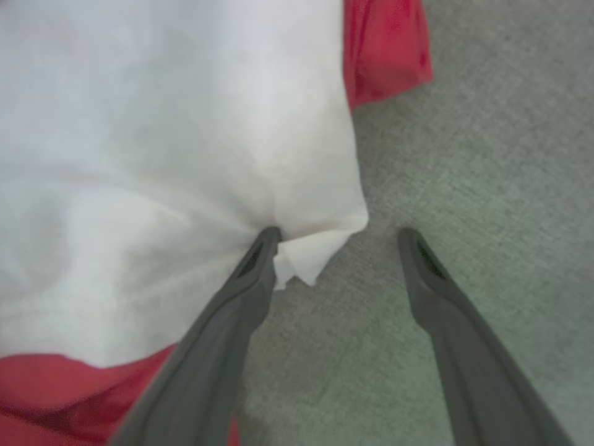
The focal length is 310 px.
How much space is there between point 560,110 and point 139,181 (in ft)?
0.412

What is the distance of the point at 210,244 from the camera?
9.7cm

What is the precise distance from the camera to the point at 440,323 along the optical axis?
7.2 centimetres

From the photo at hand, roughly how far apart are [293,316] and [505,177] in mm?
79

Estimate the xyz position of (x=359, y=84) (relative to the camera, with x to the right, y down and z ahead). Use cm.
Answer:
(1.7, -3.7, 7.9)

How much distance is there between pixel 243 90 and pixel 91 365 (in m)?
0.096

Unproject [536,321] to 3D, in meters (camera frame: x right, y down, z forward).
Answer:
(0.085, 0.035, 0.096)

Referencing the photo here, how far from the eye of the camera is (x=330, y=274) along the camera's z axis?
9.3cm

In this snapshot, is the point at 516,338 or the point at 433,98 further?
the point at 516,338

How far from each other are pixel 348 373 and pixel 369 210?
2.33 inches

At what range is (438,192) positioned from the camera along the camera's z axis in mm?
85

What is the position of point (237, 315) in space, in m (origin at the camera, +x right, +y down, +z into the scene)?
(-0.014, 0.022, 0.075)

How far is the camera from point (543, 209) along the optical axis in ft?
0.281

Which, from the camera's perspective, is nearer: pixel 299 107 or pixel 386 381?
pixel 299 107

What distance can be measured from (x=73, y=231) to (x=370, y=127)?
0.094 meters

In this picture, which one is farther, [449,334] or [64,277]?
[64,277]

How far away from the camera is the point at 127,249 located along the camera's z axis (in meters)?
0.095

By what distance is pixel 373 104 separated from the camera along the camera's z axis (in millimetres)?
79

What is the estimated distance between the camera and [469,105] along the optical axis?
0.078 meters

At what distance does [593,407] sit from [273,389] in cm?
13.6

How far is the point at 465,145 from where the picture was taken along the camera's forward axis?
8.1cm
